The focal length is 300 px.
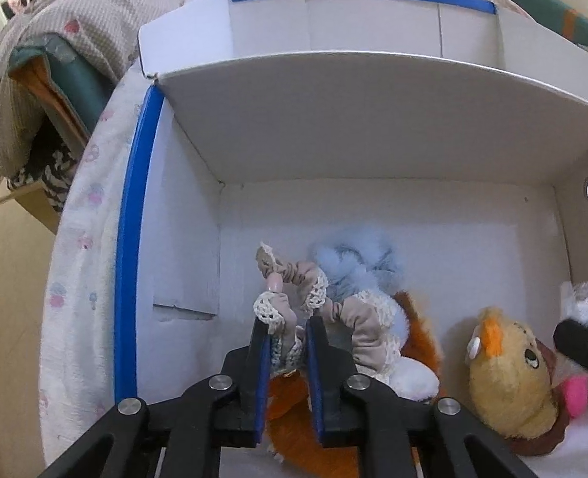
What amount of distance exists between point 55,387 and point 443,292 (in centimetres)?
33.8

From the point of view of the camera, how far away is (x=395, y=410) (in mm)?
62

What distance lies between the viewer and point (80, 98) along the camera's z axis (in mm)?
307

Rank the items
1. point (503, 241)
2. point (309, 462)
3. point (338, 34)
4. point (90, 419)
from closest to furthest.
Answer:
point (309, 462)
point (90, 419)
point (503, 241)
point (338, 34)

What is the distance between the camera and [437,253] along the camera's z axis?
21.0 cm

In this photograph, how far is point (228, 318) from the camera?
21.0 centimetres

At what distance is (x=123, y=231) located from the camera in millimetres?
105

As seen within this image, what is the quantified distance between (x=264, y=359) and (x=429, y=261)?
16.5cm

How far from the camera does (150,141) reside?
4.87 inches

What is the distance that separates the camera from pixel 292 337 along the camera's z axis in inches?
4.50

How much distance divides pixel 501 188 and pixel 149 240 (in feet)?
0.904

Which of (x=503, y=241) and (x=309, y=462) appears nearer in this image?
(x=309, y=462)

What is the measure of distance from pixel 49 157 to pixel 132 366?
0.593 metres

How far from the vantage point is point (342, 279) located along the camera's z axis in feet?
0.504

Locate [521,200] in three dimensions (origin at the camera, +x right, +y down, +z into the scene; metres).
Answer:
(0.210, -0.037, 0.216)

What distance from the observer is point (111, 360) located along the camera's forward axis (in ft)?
0.673

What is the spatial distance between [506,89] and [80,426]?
1.224 feet

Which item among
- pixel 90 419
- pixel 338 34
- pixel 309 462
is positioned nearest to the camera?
pixel 309 462

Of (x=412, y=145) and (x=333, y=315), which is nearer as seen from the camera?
(x=333, y=315)

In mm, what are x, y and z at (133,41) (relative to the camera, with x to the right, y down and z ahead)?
(-251, -315, 346)

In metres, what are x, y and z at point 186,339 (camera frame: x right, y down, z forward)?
(-0.061, 0.057, 0.155)

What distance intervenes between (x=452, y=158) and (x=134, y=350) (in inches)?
9.03

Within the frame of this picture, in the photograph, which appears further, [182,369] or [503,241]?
[503,241]
